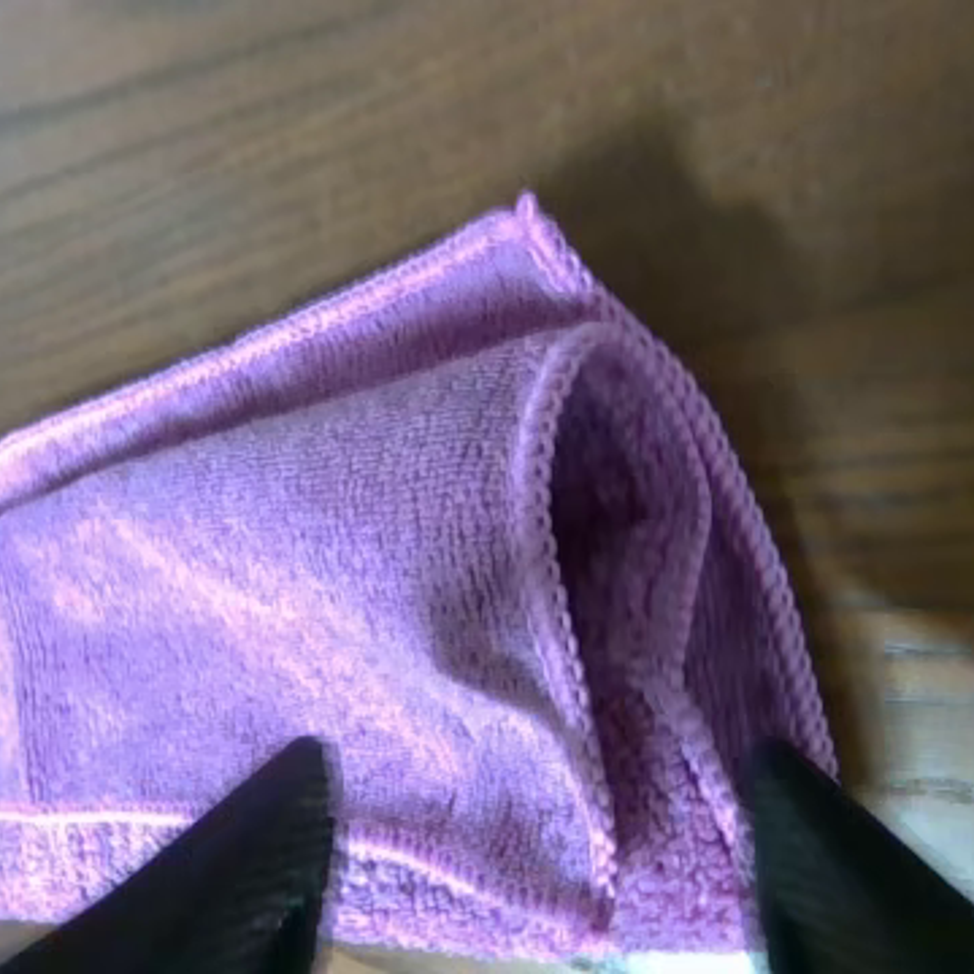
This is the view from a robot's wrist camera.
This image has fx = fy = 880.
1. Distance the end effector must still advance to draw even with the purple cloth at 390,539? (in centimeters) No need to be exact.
~4 cm
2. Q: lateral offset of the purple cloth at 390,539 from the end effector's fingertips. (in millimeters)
19 mm left
